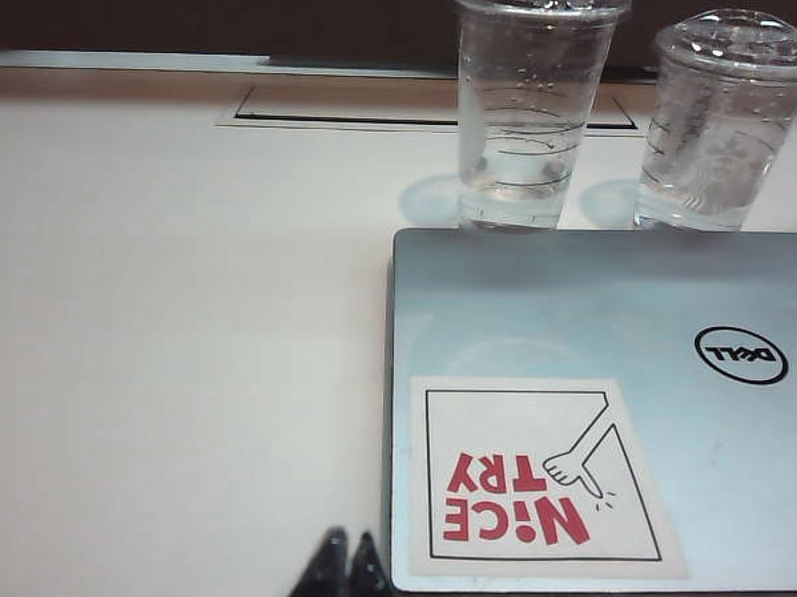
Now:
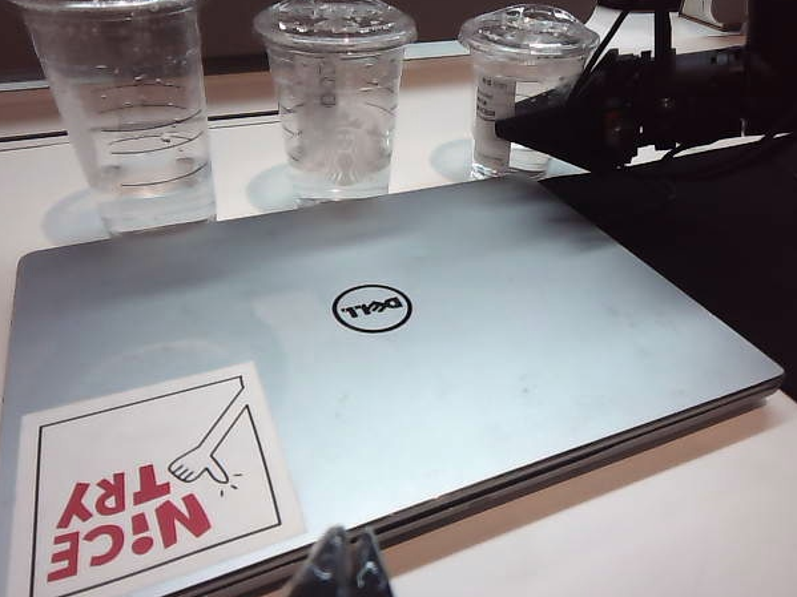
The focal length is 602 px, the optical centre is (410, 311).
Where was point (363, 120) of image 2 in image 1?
[749, 151]
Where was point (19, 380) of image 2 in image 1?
[404, 343]
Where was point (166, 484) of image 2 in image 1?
[543, 480]
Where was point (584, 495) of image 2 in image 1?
out of view
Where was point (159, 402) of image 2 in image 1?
[527, 396]
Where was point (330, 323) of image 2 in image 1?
[694, 360]
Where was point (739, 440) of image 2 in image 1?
out of view
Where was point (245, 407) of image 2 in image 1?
[612, 425]
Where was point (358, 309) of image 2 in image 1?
[724, 351]
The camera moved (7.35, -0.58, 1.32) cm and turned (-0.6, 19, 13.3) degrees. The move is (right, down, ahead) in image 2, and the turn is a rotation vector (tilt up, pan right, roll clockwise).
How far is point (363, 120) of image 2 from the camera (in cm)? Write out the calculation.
Match in image 1: (749, 151)
Lens distortion: small
With the camera's turn undone = (749, 151) rotated by (0.6, -19, -13.3) degrees = (483, 117)
Disparity in x = 483 - 363 = 120 px
Pixels from centre = 483 - 410 = 73 px
Depth = (focal length * move right - pixels from centre * move ahead) / disparity = (602 * 7.35 - 73 * 1.32) / 120 = (4424.7 - 96.36) / 120 = 4328.34 / 120 = 36.1 cm
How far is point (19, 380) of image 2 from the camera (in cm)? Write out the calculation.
Match in image 1: (404, 343)
Lens distortion: small
With the camera's turn undone = (404, 343) rotated by (0.6, -19, -13.3) degrees = (205, 363)
Disparity in x = 205 - 19 = 186 px
Pixels from centre = 205 - 410 = -205 px
Depth = (focal length * move right - pixels from centre * move ahead) / disparity = (602 * 7.35 - (-205) * 1.32) / 186 = (4424.7 - (-270.6)) / 186 = 4695.3 / 186 = 25.2 cm
